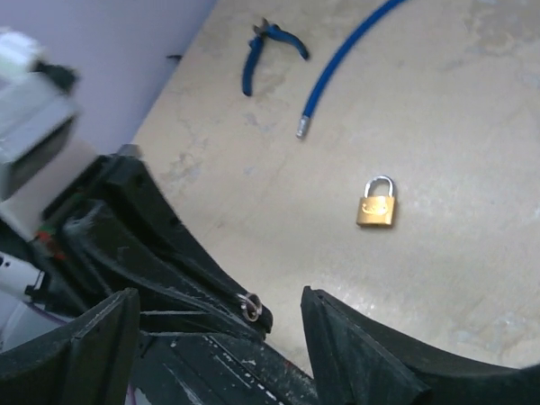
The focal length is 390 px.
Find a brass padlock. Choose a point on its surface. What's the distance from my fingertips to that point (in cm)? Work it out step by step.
Where the fingertips would meet: pixel (221, 286), depth ≈ 14.8 cm
Brass padlock: pixel (377, 206), depth ≈ 40.5 cm
Ahead = object depth − fingertip depth = 40.5 − 14.8 = 25.7 cm
Right of the fingertips ≈ 15.8 cm
Down from the fingertips ≈ -3.7 cm
Distance = √(ahead² + right² + down²) = √(25.7² + 15.8² + (-3.7)²) = 30.4 cm
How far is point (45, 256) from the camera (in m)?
0.19
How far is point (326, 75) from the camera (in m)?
0.53
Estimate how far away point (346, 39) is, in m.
0.54
